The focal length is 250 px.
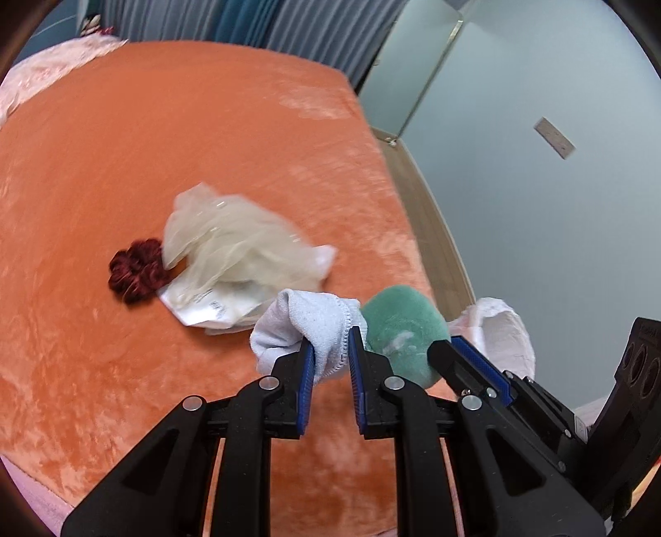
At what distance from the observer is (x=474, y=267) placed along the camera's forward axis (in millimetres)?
1199

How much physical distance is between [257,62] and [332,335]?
45.73 inches

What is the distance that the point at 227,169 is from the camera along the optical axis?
37.8 cm

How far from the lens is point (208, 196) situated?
0.734 feet

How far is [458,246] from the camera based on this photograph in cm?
132.1

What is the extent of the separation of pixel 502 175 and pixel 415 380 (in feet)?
4.444

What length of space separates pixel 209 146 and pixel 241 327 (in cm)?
35.5

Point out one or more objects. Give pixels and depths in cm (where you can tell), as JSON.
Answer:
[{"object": "orange bedspread", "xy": [165, 145], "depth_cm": 35.5}, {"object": "dark red scrunchie", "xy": [134, 271], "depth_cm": 22.1}, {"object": "white sock", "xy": [306, 331], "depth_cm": 11.1}, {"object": "white paper", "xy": [203, 306], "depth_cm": 22.3}, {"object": "crumpled clear plastic bag", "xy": [231, 244]}]

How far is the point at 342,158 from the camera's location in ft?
1.723

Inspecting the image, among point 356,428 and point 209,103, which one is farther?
point 209,103

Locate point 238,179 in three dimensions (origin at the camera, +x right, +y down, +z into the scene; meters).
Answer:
(-0.149, -0.145, 0.376)

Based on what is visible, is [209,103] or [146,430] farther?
[209,103]

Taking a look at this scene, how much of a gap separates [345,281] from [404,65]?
80.66 inches

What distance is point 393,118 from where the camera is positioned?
1.870m

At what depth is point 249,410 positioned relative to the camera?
6.6 centimetres

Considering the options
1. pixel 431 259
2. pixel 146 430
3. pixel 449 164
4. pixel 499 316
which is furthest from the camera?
pixel 449 164

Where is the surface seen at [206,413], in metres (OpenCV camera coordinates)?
(-0.040, 0.046, 0.065)

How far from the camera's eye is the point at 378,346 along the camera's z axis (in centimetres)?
15.3
